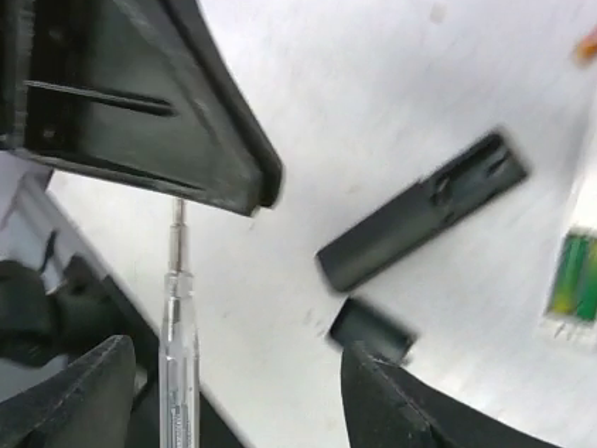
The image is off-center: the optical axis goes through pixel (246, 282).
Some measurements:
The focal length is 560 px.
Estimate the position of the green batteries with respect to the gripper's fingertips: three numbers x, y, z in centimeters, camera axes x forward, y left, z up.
13.8, -17.5, 2.3
